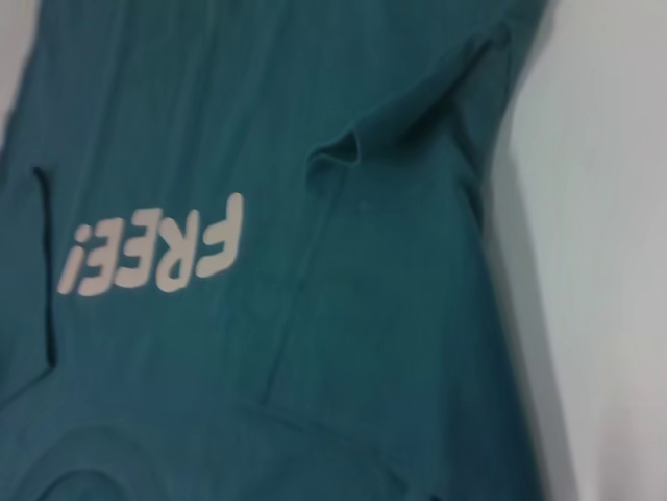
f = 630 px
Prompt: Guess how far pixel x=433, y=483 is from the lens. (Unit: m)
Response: Its depth is about 0.231 m.

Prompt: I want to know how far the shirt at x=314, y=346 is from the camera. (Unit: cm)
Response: I'd estimate 29.3 cm.

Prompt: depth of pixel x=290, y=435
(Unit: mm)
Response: Somewhere near 286 mm.

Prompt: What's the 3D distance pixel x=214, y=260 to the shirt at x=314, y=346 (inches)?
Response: Estimated: 3.7 in.

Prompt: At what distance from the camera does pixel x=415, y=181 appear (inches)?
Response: Roughly 11.0 in.

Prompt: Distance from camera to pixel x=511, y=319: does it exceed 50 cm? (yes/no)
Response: no

